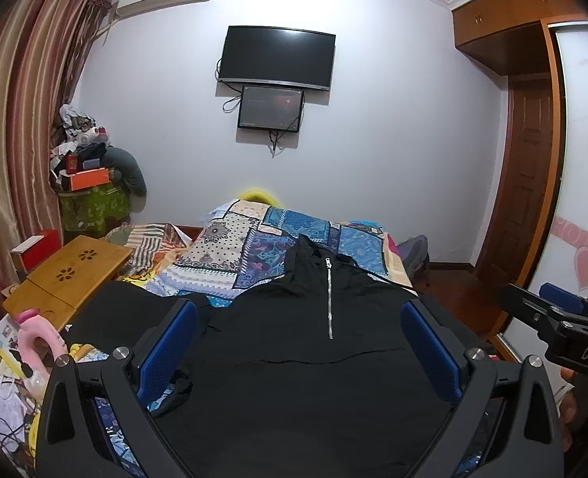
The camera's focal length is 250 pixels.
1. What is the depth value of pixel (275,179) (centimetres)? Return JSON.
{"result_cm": 158.6}
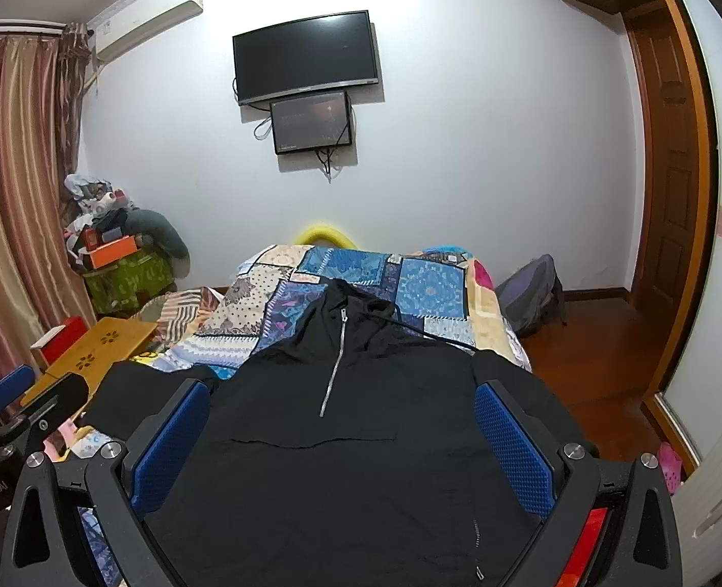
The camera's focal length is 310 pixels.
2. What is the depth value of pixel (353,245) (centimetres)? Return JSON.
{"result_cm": 165.3}
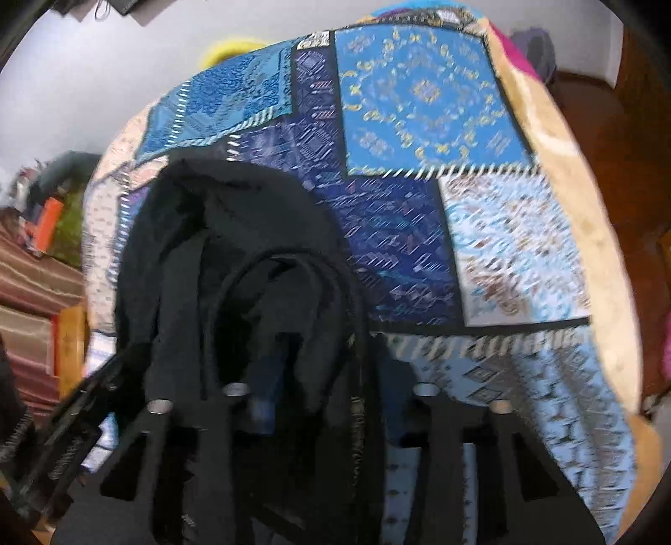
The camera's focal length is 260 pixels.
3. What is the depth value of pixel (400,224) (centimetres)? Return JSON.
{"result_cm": 18.9}
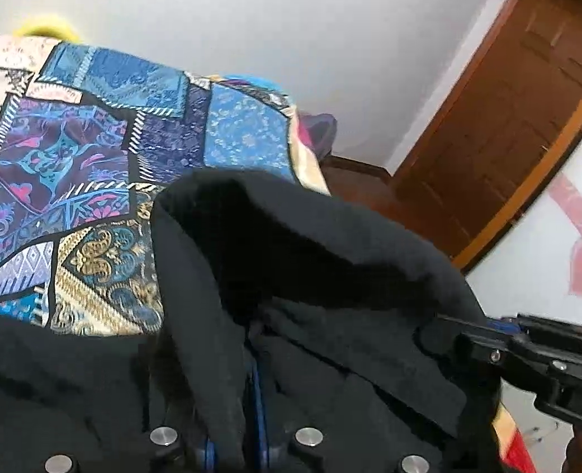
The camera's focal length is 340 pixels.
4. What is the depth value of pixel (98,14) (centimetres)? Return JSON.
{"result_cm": 87.1}
